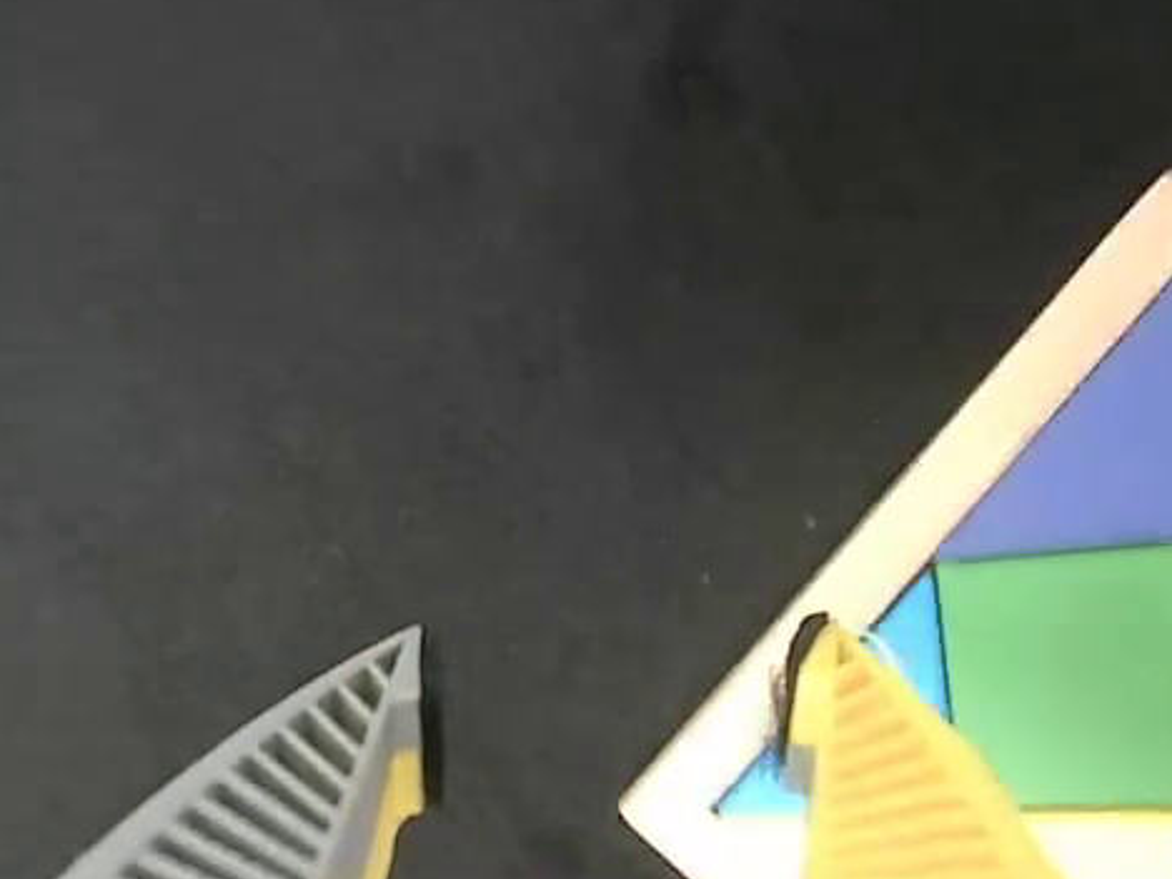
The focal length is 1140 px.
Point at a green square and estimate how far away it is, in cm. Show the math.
Location: (1095, 684)
Opposite edges: (1082, 552), (1105, 806)
Size in pixels = sqrt((1105 - 1082)^2 + (806 - 552)^2) = 255 px
Actual size: about 3.5 cm
Depth = focal length * actual size / size in pixels = 1140 * 3.5 / 255 = 15.6 cm
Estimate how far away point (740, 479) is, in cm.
17.4
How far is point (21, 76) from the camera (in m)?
0.21
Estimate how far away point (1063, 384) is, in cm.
15.5
